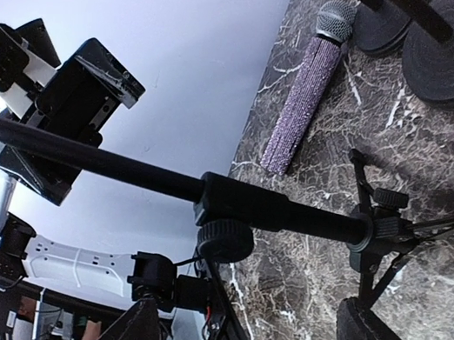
How wide does the hand have to open to take the microphone at x=337, y=15? Give it in millimetres.
38 mm
